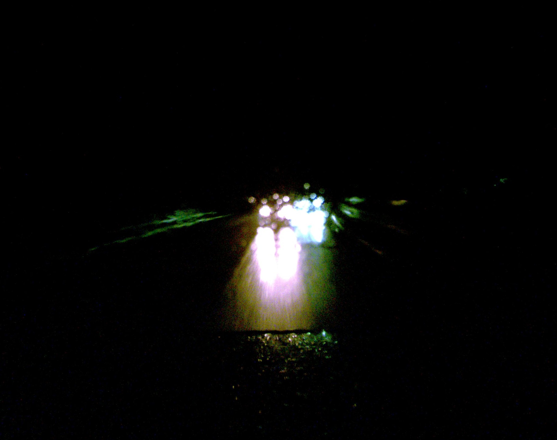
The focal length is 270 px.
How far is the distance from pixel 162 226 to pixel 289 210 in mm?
7127

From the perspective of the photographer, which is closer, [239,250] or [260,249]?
[239,250]

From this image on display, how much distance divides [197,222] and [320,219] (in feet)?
25.4

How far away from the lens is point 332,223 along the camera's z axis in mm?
15241

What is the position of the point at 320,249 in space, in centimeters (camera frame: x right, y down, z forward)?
(130, 92, 862)

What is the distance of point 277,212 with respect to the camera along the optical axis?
15.5 metres

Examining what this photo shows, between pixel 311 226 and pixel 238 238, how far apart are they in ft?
17.0

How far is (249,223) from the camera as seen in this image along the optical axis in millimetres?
15530

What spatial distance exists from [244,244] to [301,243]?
2.07 meters

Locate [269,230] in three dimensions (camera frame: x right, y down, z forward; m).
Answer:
(-0.44, 0.50, 13.38)

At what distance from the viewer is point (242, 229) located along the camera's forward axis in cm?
1280

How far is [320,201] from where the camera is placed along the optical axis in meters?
29.0

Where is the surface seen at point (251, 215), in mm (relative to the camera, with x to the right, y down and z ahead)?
(-2169, -354, 21386)

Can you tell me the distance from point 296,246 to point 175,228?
722 centimetres

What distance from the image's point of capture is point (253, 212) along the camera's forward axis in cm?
2581

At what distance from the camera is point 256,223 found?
1510cm

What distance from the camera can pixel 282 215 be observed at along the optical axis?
1540 cm

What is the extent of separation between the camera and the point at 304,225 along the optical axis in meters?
15.0

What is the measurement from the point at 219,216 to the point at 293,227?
7947 mm
